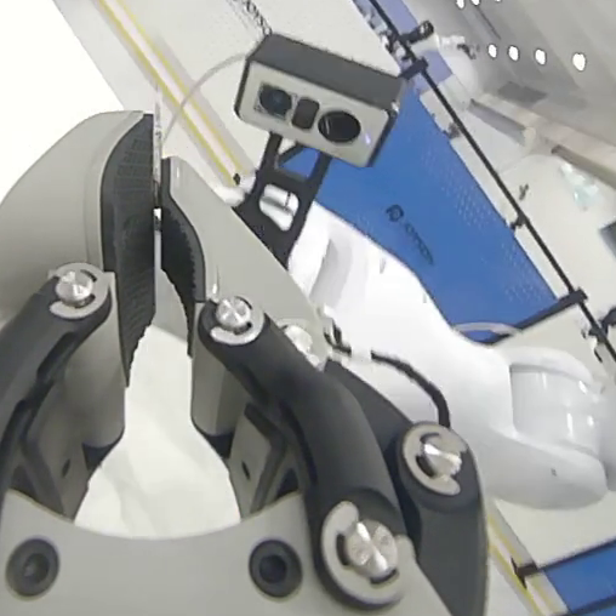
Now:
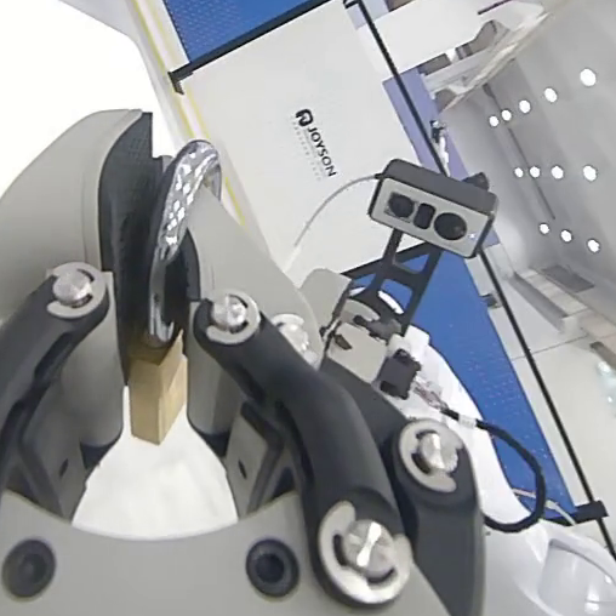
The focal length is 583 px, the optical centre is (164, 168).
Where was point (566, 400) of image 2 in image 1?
[536, 207]
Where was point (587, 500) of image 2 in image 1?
[567, 290]
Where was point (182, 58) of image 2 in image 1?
out of view
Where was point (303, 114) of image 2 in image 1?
out of view
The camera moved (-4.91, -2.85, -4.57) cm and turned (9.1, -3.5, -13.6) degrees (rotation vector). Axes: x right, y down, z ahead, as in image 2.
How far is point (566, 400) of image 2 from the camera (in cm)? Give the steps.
Same point in image 1: (536, 207)
Lens distortion: too large to triangulate
Depth ≈ 557.2 cm
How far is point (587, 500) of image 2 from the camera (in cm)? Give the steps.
Same point in image 1: (567, 290)
Lens distortion: too large to triangulate
Depth ≈ 283.9 cm
